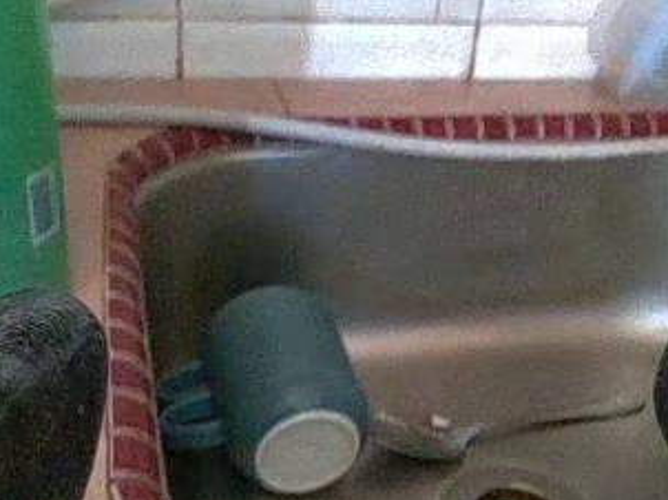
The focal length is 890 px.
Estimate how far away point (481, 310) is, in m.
0.577
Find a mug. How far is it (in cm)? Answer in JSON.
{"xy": [275, 392], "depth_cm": 44.9}
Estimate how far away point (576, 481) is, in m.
0.510
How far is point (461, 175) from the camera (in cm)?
51.6
